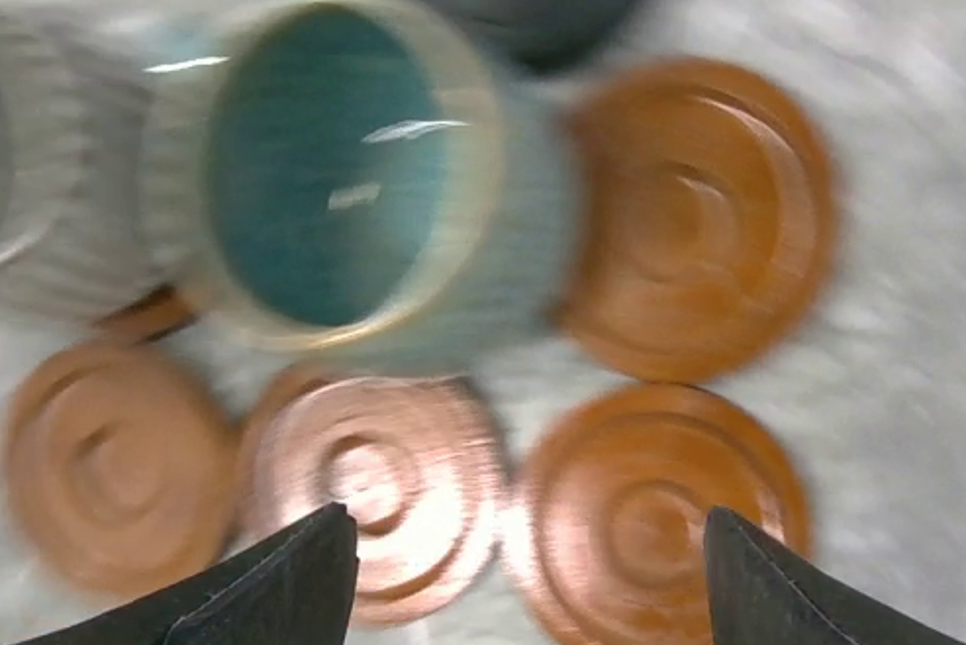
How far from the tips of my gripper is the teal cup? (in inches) Distance from the claw tips to the teal cup is estimated at 6.7 inches.
